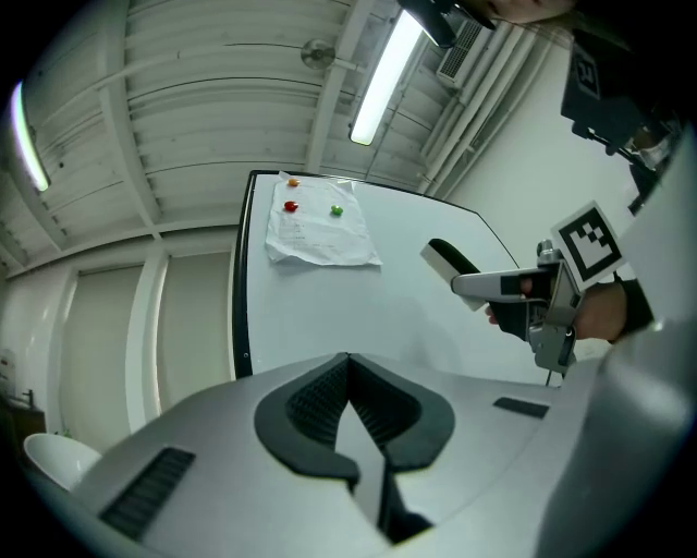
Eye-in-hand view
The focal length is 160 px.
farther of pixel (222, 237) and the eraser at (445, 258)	pixel (222, 237)
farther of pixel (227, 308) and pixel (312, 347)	pixel (227, 308)
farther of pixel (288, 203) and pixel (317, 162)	pixel (317, 162)
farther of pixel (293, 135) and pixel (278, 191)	pixel (293, 135)
